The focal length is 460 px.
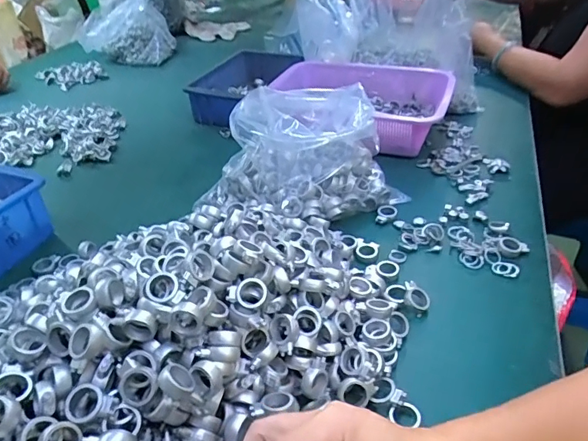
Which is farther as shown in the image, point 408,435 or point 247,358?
point 247,358

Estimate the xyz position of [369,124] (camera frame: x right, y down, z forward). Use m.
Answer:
(0.091, -0.116, 0.558)

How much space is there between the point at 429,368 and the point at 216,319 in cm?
20.3

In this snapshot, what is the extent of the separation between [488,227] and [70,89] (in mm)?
914

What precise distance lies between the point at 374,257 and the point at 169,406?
0.30m

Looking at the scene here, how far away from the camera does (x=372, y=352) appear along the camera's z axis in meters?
0.41

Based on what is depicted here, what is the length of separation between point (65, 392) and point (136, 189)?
46.9cm

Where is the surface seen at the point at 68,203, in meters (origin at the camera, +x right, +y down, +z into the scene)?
(-0.348, -0.027, 0.711)

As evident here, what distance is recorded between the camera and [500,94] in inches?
33.03

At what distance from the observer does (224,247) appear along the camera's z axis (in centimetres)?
41.2

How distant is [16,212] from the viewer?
553mm

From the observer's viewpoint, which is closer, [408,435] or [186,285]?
[408,435]

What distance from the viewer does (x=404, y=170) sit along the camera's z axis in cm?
69.3

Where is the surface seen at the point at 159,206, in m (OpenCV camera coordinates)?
(-0.205, -0.022, 0.705)

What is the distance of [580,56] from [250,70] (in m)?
0.62

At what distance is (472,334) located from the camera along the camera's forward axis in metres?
0.46

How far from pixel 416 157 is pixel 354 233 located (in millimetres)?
219

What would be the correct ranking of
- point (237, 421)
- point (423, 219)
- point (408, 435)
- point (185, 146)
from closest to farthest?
point (408, 435) < point (237, 421) < point (423, 219) < point (185, 146)

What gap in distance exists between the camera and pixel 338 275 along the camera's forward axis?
1.456 feet

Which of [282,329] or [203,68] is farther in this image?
[203,68]

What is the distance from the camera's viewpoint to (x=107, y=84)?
1.06 meters

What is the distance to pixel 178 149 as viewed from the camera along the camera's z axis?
0.85 m

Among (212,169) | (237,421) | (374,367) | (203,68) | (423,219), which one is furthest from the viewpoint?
(203,68)
